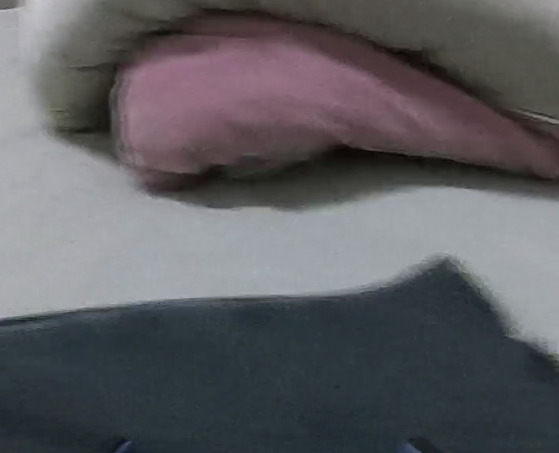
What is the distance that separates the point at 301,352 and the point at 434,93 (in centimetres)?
17.4

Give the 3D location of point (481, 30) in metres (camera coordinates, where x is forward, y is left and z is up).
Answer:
(0.274, -0.101, 0.102)

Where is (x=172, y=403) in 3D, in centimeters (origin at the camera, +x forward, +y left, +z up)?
(16.5, 3.2, -5.1)

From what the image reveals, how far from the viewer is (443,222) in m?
0.280

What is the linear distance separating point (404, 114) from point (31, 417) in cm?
22.1

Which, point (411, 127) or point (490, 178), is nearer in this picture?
point (411, 127)

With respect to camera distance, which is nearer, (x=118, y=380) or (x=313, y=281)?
(x=118, y=380)

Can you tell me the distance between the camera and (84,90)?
1.166ft

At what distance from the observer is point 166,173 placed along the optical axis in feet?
0.969

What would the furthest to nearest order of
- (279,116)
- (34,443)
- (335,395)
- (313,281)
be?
(279,116) → (313,281) → (335,395) → (34,443)

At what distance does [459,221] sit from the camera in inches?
11.12

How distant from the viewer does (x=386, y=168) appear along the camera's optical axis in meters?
0.331

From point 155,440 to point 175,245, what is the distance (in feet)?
0.393

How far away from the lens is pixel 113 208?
11.63 inches

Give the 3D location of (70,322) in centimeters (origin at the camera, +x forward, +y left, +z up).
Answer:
(19.0, 7.2, -3.1)

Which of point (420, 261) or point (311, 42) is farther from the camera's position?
point (311, 42)

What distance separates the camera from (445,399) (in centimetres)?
16.8

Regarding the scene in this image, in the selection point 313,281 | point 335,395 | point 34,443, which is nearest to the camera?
point 34,443

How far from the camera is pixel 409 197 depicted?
30.2cm

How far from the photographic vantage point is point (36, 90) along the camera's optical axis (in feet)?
1.210

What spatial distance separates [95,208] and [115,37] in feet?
0.316

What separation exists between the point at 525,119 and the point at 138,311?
0.770ft

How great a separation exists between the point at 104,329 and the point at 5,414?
0.146 ft
